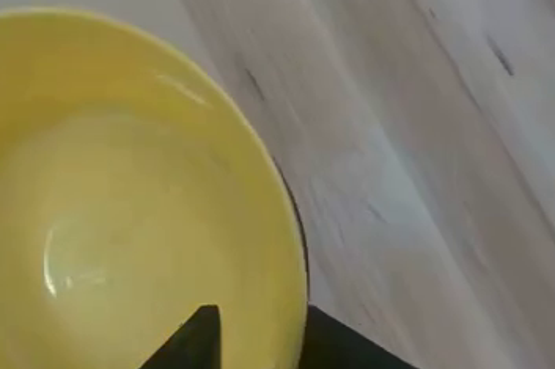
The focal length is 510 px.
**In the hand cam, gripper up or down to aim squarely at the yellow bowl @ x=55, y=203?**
up

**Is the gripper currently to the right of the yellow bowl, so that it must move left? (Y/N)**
Y

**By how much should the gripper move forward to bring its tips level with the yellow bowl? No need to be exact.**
roughly 5 cm

